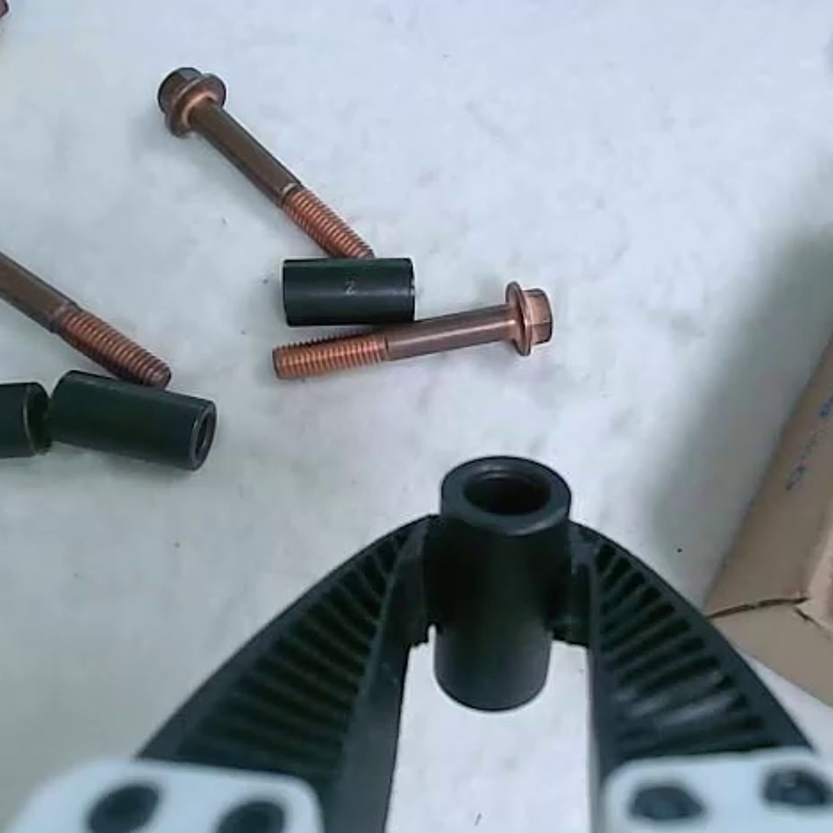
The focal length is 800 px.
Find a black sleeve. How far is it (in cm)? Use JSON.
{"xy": [501, 614], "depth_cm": 12.0}
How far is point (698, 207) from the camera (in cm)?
24.6
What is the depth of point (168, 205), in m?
0.216
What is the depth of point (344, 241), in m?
0.213
